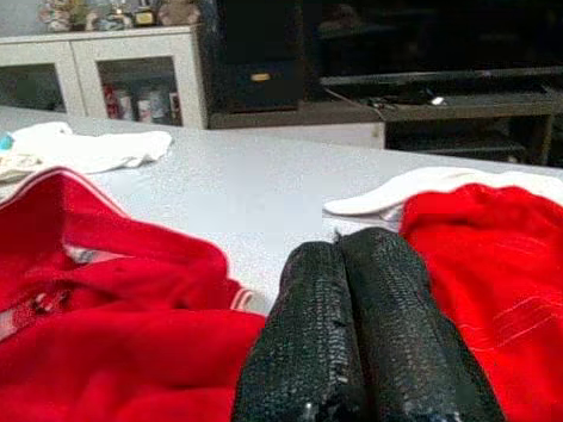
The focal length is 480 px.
**Question:** Quick one: the spot at pixel x=148, y=317 nearer the lens than the spot at pixel x=408, y=333? (yes/no)
**Answer:** No.

**Question:** How far are the spot at pixel x=408, y=333 and the spot at pixel x=148, y=317 from each other?
**Answer:** Approx. 241 millimetres.

**Question:** Estimate the distance between the camera and the spot at pixel x=554, y=391.
**Answer:** Approx. 252 millimetres.

**Question:** distance from the spot at pixel x=165, y=411 to the spot at pixel x=339, y=316?
**Answer:** Approx. 234 millimetres.

**Question:** Measure how far the spot at pixel x=304, y=310 and the spot at pixel x=554, y=391 are from each other.
**Answer:** Approx. 246 millimetres.

**Question:** Estimate the camera's range to the spot at pixel x=165, y=411.
**Answer:** Approx. 269 millimetres.

**Question:** Which would the camera see as farther away: the spot at pixel x=339, y=316 or the spot at pixel x=486, y=311?
**Answer:** The spot at pixel x=486, y=311.

**Question:** If I'm looking through this camera, how far away is the spot at pixel x=304, y=310?
**Answer:** Approx. 68 millimetres.

